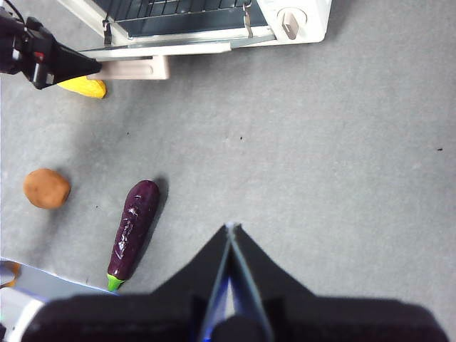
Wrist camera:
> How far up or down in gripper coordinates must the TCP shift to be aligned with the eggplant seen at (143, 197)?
Down: 136 millimetres
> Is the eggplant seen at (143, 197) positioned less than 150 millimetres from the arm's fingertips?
No
